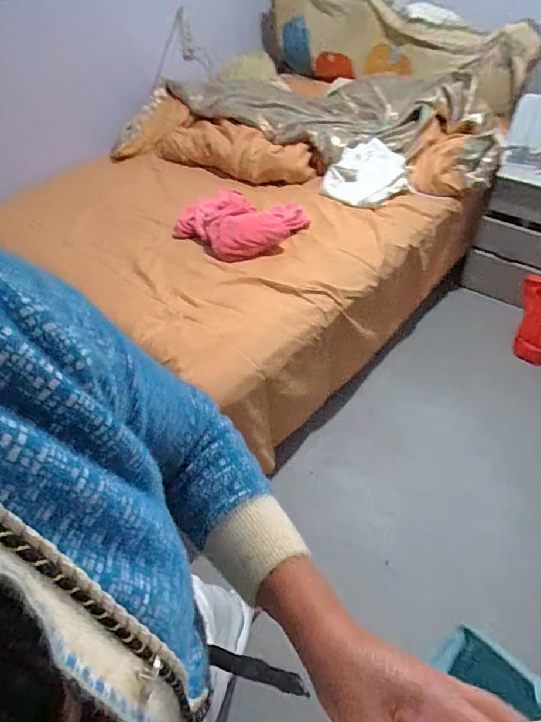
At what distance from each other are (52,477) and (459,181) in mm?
1834

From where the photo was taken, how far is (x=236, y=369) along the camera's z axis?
123.6 centimetres

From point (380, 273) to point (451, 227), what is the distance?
42.8 cm

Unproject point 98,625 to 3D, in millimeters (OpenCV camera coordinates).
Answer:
(-82, 126, 224)

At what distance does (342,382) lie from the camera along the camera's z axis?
5.323 ft

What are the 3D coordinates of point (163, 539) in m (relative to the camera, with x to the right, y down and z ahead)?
(-0.065, 0.108, 0.283)

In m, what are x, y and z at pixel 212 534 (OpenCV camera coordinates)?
(-0.049, 0.147, 0.397)

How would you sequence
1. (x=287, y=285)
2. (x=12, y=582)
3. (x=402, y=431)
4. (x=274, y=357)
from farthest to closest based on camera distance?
(x=402, y=431)
(x=287, y=285)
(x=274, y=357)
(x=12, y=582)

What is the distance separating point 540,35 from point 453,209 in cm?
58.5

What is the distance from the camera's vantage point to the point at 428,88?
163.1cm

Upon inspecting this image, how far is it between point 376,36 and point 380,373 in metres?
1.501

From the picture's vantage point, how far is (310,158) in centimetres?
181.6

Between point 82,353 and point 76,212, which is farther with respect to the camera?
point 76,212

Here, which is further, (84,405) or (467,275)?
(467,275)

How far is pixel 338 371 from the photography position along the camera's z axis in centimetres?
157.7

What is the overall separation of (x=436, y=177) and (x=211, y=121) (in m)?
0.939

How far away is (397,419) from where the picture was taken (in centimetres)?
183.6

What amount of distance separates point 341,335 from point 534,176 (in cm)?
94.0

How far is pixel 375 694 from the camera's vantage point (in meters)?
0.299

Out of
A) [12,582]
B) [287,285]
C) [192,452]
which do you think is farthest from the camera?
[287,285]

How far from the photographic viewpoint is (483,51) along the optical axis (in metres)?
1.617

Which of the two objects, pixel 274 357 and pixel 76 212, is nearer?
pixel 274 357

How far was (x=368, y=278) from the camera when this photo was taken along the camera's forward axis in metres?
1.481
